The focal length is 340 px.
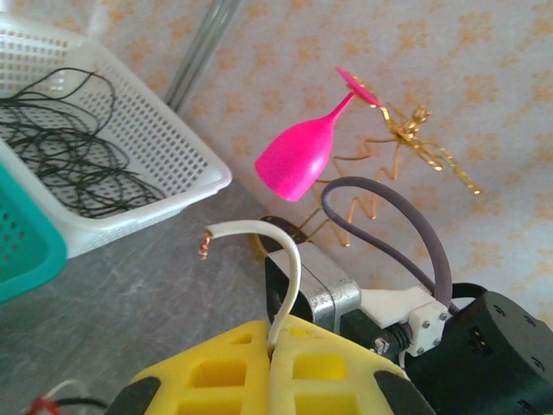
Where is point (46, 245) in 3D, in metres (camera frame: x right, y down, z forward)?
(-0.173, 0.029, 0.258)

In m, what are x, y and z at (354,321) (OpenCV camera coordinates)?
(0.030, 0.041, 0.122)

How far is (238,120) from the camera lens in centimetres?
75.8

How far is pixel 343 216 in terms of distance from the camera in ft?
2.28

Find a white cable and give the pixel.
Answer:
(291, 259)

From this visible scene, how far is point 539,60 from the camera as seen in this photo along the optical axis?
1.655 feet

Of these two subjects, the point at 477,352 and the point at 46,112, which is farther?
the point at 46,112

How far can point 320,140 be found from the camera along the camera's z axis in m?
0.43

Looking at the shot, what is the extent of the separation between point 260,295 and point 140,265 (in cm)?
18.3

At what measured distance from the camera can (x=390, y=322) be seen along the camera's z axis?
0.12 m

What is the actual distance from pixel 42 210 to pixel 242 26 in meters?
0.58

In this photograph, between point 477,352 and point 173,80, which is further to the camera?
point 173,80

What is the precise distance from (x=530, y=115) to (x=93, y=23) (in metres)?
0.71

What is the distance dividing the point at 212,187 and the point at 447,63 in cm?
43.9

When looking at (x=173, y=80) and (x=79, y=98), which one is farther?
(x=173, y=80)

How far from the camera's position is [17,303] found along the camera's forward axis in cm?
31.3

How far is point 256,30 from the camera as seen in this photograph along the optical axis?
689 mm

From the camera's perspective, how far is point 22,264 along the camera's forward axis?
0.27 metres
